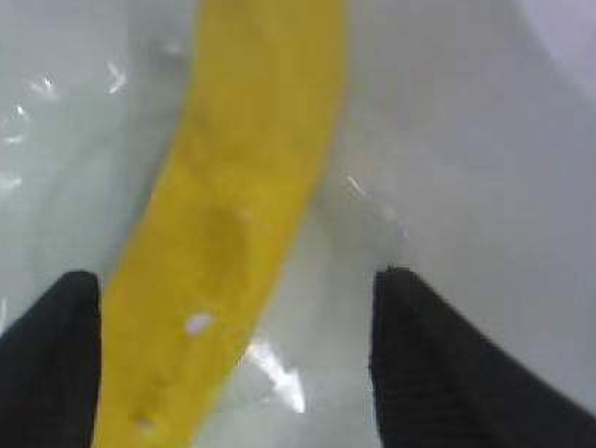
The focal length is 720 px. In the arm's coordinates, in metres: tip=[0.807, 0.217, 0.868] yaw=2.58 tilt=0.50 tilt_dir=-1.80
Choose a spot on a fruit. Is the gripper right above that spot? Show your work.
Fruit: at (244, 184)
Where the gripper would land: (276, 281)
Gap right in the picture ~ -0.007 m
Gap up in the picture ~ 0.024 m
Picture right, in the arm's axes = (cos(yaw), sin(yaw)) = (cos(2.58), sin(2.58)) = (-0.846, 0.533)
Picture up, in the arm's axes = (-sin(yaw), cos(yaw)) = (-0.533, -0.846)
Move = gap right * picture right + gap up * picture up = -0.007 * (-0.846, 0.533) + 0.024 * (-0.533, -0.846) = (-0.007, -0.024) m
Goal = tip + move = (0.807, 0.217) + (-0.007, -0.024) = (0.800, 0.193) m
Distance to move = sqrt((-0.007)**2 + (-0.024)**2) = 0.025 m
Lined up (within 0.02 m)? 0.025 >= 0.02, so no
